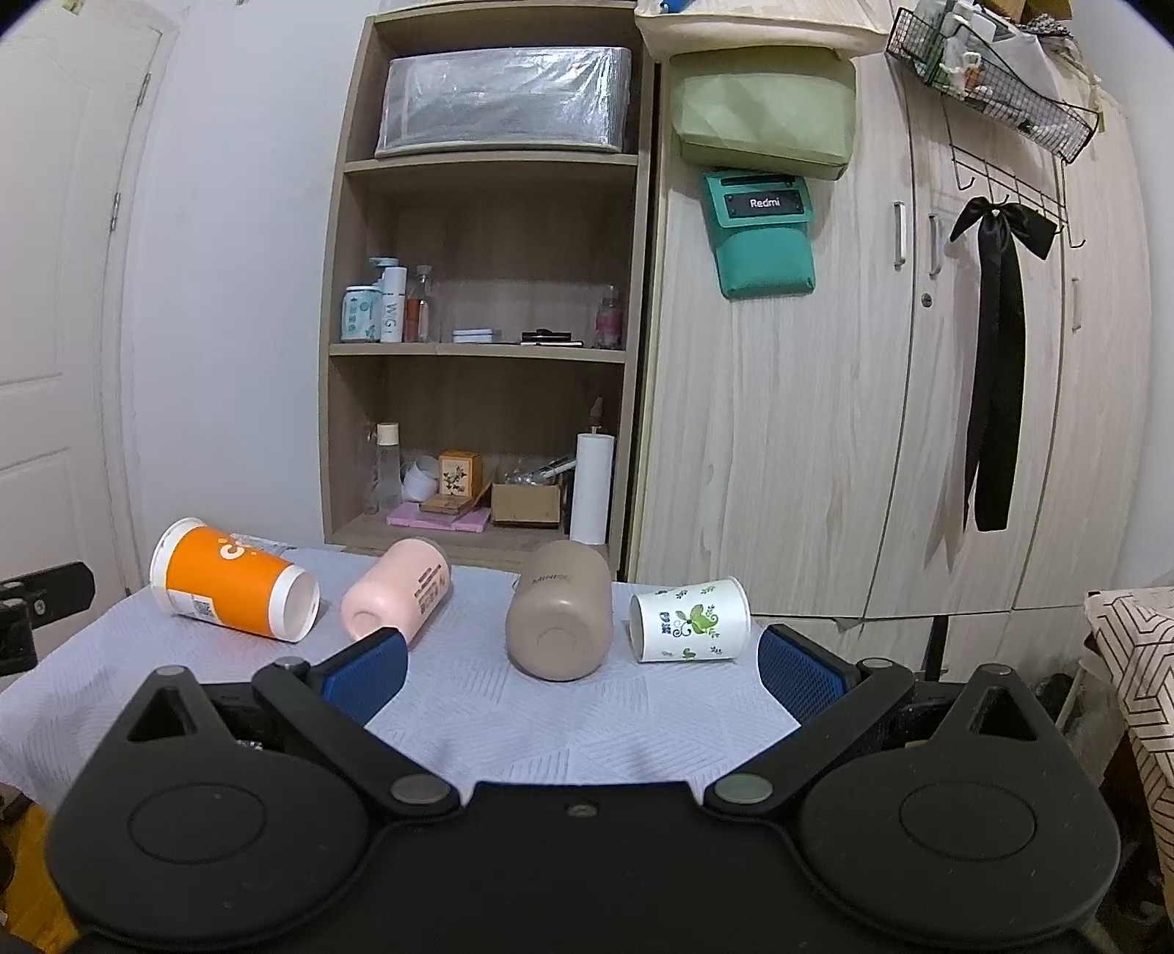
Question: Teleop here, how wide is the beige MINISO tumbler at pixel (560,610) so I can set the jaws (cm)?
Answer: Approximately 7.0 centimeters

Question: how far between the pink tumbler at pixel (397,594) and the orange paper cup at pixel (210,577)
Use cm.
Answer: Approximately 15.7 centimeters

